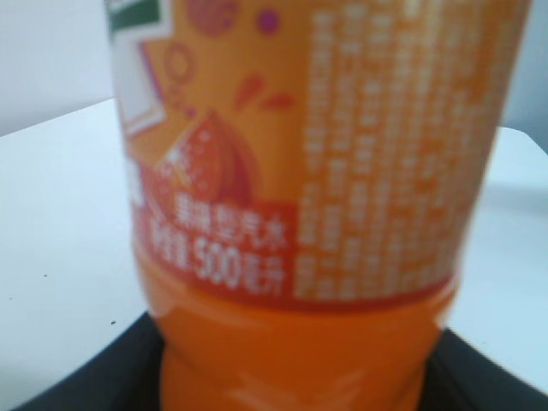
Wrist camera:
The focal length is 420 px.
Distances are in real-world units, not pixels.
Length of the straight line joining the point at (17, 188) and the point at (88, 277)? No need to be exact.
About 11 cm
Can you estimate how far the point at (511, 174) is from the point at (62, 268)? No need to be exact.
About 28 cm
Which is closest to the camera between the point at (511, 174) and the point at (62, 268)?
The point at (62, 268)
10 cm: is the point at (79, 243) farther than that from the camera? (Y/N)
Y
